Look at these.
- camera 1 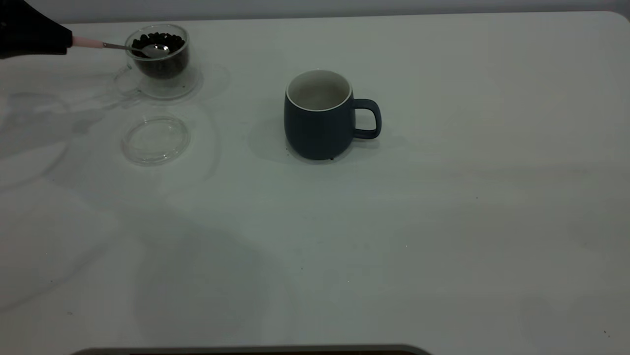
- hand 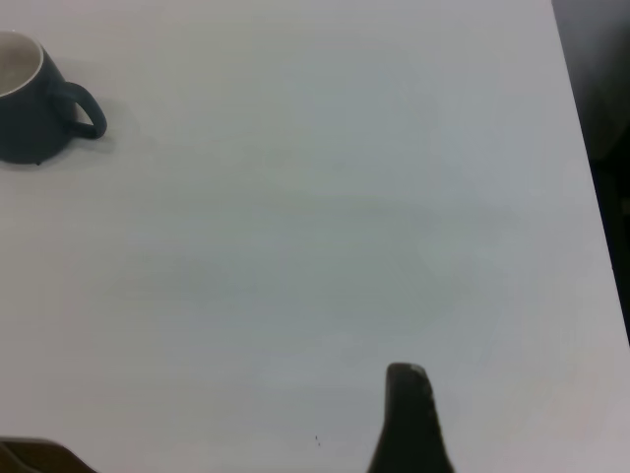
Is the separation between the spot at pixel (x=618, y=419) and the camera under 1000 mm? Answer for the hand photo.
yes
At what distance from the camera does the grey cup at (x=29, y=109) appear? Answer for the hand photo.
Estimated at 490 mm.
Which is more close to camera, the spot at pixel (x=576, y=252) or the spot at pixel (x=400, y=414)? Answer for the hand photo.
The closer one is the spot at pixel (x=400, y=414).
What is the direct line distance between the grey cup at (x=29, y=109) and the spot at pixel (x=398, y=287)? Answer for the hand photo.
That's roughly 338 mm.
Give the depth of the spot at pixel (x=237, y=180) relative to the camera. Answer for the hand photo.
Its depth is about 554 mm.
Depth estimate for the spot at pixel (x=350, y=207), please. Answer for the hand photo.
545 mm.
